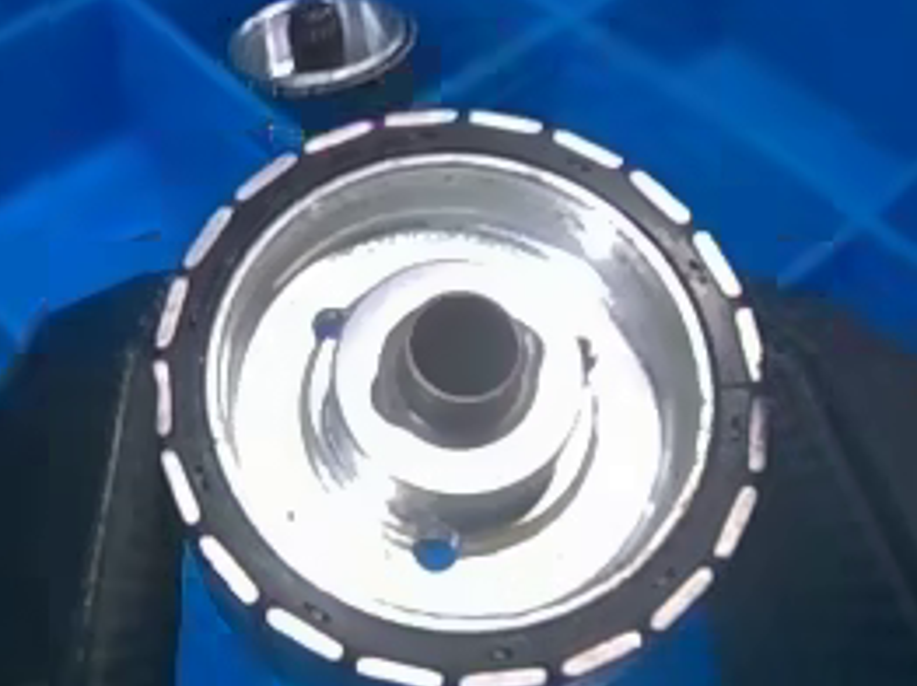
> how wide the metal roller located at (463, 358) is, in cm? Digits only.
3.9
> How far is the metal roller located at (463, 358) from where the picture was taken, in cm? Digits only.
8.7
